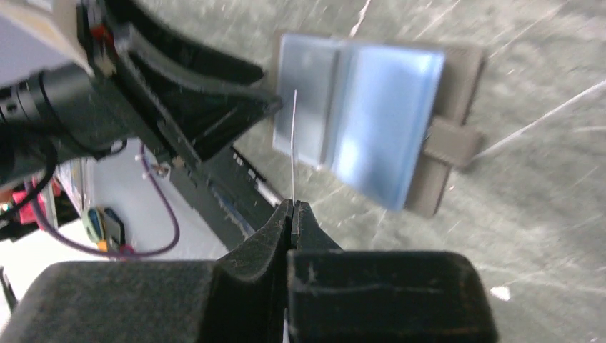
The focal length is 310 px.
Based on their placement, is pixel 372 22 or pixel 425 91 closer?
pixel 425 91

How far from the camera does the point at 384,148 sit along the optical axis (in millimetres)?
196

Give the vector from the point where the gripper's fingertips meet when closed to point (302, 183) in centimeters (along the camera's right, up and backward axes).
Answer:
(0.0, 0.7, -12.7)

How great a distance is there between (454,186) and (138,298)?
0.631 ft

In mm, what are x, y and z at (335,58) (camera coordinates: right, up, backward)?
(19, 76, -213)

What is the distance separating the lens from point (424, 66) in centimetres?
16.6

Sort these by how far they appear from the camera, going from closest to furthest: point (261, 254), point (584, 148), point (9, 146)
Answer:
point (261, 254)
point (584, 148)
point (9, 146)

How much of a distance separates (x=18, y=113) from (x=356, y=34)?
21.3 cm

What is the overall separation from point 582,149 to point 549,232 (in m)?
0.046

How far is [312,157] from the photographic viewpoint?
0.815ft

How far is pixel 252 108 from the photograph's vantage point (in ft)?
0.768

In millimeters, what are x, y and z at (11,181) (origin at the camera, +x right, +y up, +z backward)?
(-184, -7, -190)

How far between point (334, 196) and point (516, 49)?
0.155m

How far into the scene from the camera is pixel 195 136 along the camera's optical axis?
0.220 m

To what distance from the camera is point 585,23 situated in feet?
0.456

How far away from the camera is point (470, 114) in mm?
177

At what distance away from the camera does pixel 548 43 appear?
0.486 ft

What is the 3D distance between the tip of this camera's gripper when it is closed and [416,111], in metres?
0.089

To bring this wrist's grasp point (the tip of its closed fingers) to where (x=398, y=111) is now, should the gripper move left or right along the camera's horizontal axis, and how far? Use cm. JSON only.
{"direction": "right", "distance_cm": 6.0}

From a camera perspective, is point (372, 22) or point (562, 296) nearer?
point (562, 296)

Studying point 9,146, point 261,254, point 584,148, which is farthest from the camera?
point 9,146

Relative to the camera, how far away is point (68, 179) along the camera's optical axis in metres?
0.884

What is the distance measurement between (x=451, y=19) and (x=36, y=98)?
0.244 m

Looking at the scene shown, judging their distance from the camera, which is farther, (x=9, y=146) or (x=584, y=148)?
(x=9, y=146)

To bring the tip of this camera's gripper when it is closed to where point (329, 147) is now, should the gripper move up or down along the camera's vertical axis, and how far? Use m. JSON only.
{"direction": "up", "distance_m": 0.036}

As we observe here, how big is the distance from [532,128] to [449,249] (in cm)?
8.8

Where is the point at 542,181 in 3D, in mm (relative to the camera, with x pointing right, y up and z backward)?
(123, -6, -161)
